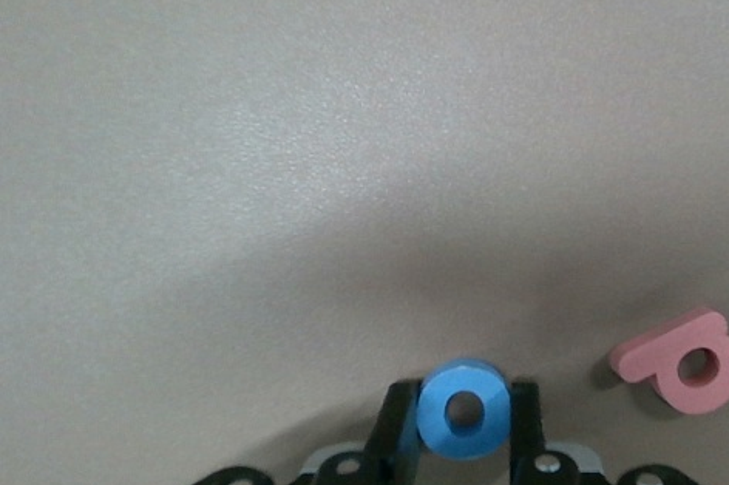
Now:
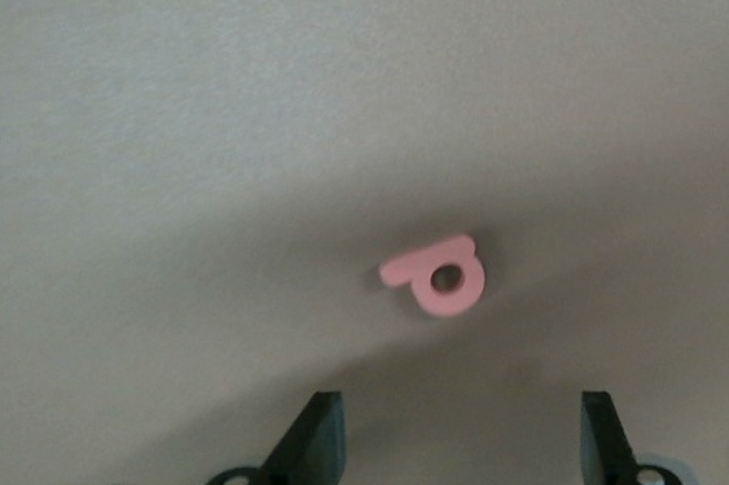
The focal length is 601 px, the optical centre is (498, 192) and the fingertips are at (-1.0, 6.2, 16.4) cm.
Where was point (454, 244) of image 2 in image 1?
[702, 323]
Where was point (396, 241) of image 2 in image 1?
[627, 322]
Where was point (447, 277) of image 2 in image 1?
[691, 364]
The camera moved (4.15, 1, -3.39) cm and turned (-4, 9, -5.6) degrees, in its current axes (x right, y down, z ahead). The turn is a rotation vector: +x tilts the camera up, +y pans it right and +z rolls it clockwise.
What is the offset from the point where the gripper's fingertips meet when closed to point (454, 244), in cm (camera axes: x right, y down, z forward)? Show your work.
Match in image 1: (702, 323)
Lens distortion: small
Corrected for the turn = (702, 323) rotated by (4, -9, 5.6) degrees = (589, 289)
Disparity in x = 589 - 454 = 135 px
Pixels from centre = 589 - 498 = 91 px
Depth = (focal length * move right - pixels from centre * move ahead) / disparity = (601 * 4.15 - 91 * (-3.39)) / 135 = (2494.15 - (-308.49)) / 135 = 2802.64 / 135 = 20.8 cm
Right of the camera = (x - centre x) * depth / focal length = (454 - 498) * 20.8 / 601 = -1.5 cm
Down from the camera = (y - centre y) * depth / focal length = (244 - 192) * 20.8 / 601 = 1.8 cm
Offset = (right, down, depth) - fingertips = (-1.5, 1.8, 20.8) - (-1.0, 6.2, 16.4) = (-0.5, -4.4, 4.4) cm
Between the fingers? no
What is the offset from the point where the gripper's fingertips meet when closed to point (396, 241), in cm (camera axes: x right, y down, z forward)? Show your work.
Match in image 1: (627, 322)
Lens distortion: small
Corrected for the turn = (627, 322) rotated by (4, -9, 5.6) degrees = (519, 284)
Disparity in x = 519 - 396 = 123 px
Pixels from centre = 519 - 498 = 21 px
Depth = (focal length * move right - pixels from centre * move ahead) / disparity = (601 * 4.15 - 21 * (-3.39)) / 123 = (2494.15 - (-71.19)) / 123 = 2565.34 / 123 = 20.9 cm
Right of the camera = (x - centre x) * depth / focal length = (396 - 498) * 20.9 / 601 = -3.5 cm
Down from the camera = (y - centre y) * depth / focal length = (241 - 192) * 20.9 / 601 = 1.7 cm
Offset = (right, down, depth) - fingertips = (-3.5, 1.7, 20.9) - (-1.0, 6.2, 16.4) = (-2.5, -4.5, 4.5) cm
Between the fingers? no
